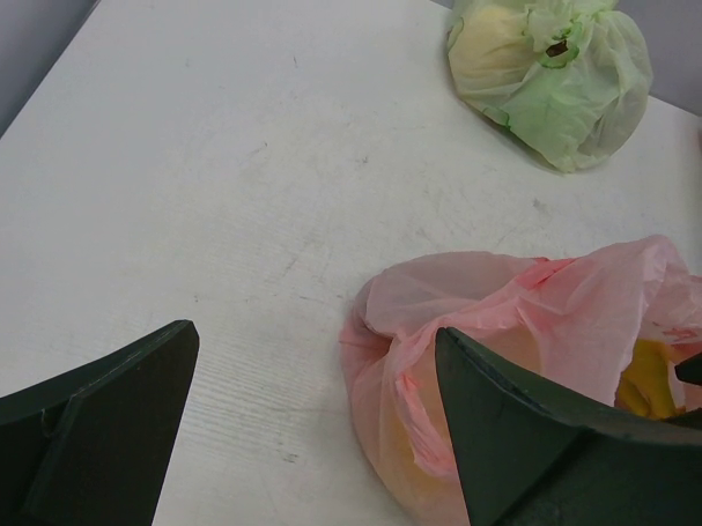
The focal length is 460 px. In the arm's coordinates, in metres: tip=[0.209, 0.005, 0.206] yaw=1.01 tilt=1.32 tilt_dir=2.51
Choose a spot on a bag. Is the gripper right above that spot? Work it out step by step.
Bag: at (556, 69)
Where the gripper would land: (252, 417)
Gap right in the image ≈ 0.262 m
Gap up in the image ≈ 0.330 m
Image right, in the arm's axes = (cos(yaw), sin(yaw)) = (cos(1.01), sin(1.01)) = (0.532, 0.847)
Image up, in the arm's axes = (-sin(yaw), cos(yaw)) = (-0.847, 0.532)
Move = gap right × image right + gap up × image up = 0.262 × (0.532, 0.847) + 0.330 × (-0.847, 0.532) = (-0.140, 0.397) m
New position = tip + move = (0.209, 0.005) + (-0.140, 0.397) = (0.069, 0.402) m
Distance to move = √((-0.140)² + 0.397²) = 0.421 m
Lined up (within 0.02 m)? 0.421 ≥ 0.02, so no
